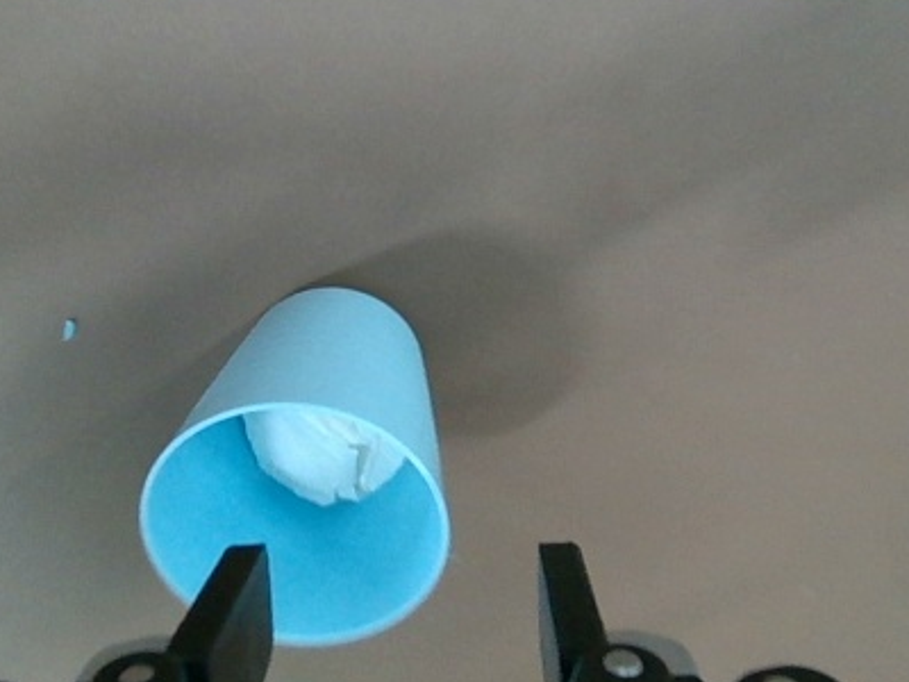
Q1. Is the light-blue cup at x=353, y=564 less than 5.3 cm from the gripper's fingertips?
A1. no

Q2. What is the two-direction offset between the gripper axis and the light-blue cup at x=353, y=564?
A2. 1.8 cm left / 3.2 cm down

